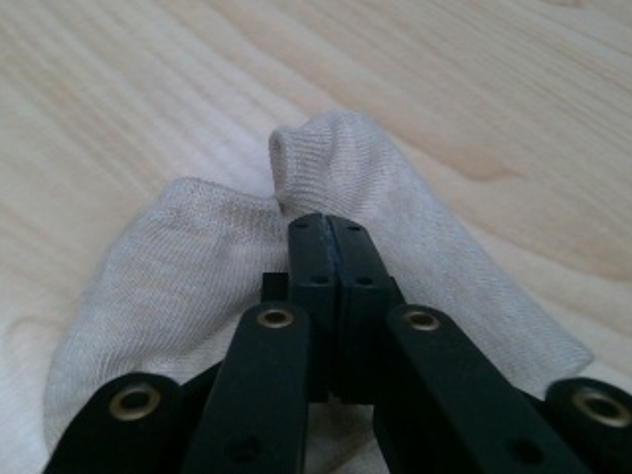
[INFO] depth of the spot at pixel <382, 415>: 3 inches.
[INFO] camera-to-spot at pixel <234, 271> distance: 4 inches.
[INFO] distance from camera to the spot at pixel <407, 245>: 4 inches.
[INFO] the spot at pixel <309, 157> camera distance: 4 inches.
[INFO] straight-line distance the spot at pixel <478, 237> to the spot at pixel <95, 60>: 5 inches.
